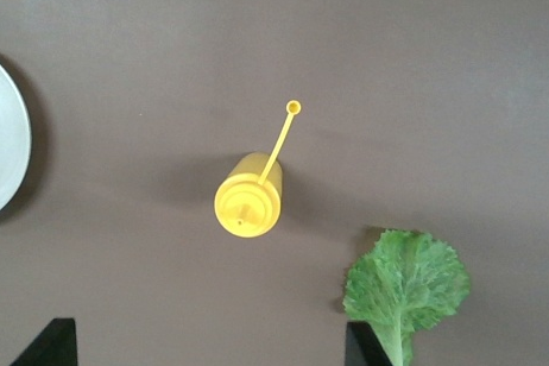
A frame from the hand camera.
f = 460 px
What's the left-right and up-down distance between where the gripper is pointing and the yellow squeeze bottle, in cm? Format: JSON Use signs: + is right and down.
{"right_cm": 1.5, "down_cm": -1.9}
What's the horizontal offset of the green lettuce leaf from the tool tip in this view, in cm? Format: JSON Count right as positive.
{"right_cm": 17.6}
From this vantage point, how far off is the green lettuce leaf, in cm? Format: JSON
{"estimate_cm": 45.1}
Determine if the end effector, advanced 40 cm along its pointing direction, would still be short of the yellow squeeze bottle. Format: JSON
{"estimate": false}
